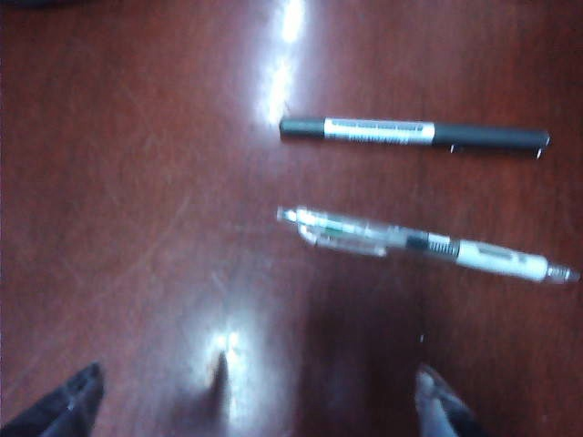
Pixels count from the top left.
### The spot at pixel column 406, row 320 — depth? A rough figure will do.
approx. 19 centimetres

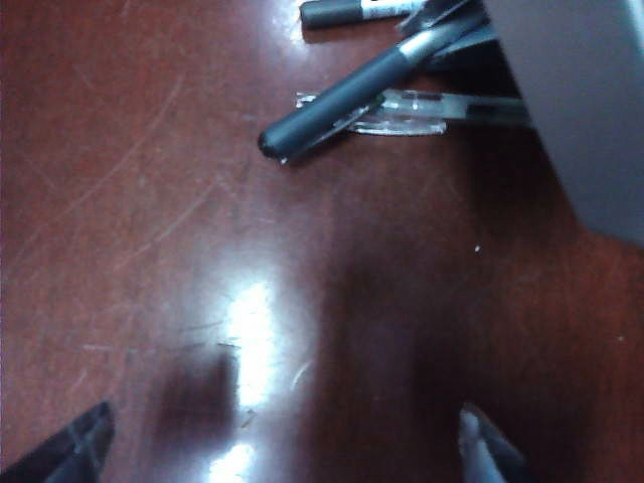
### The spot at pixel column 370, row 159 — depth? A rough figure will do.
approx. 17 centimetres

